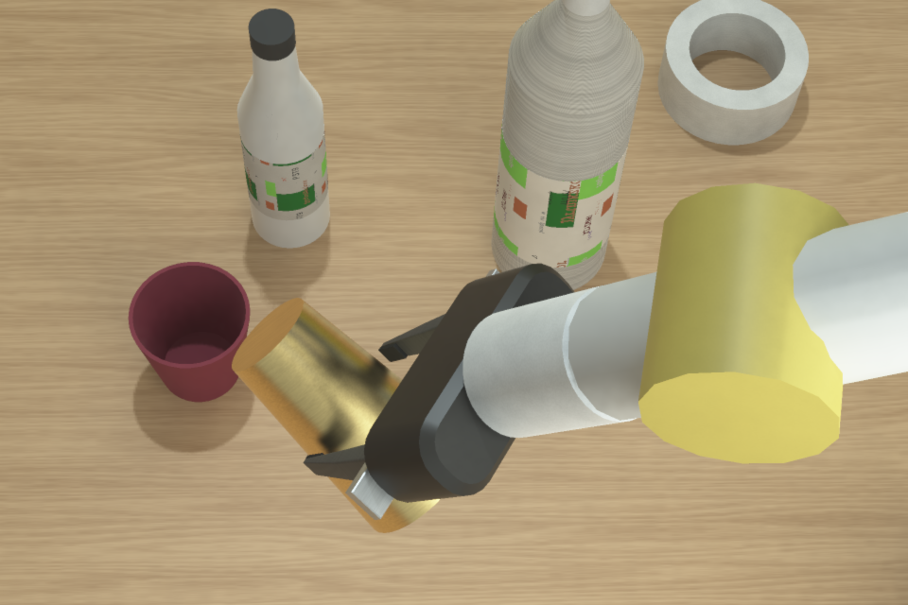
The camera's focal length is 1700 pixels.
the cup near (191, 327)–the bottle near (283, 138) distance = 170 millimetres
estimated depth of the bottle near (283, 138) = 1172 millimetres
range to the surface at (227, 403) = 1231 millimetres
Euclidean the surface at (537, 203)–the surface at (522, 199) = 13 millimetres
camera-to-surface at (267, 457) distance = 1212 millimetres
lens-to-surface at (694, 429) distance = 613 millimetres
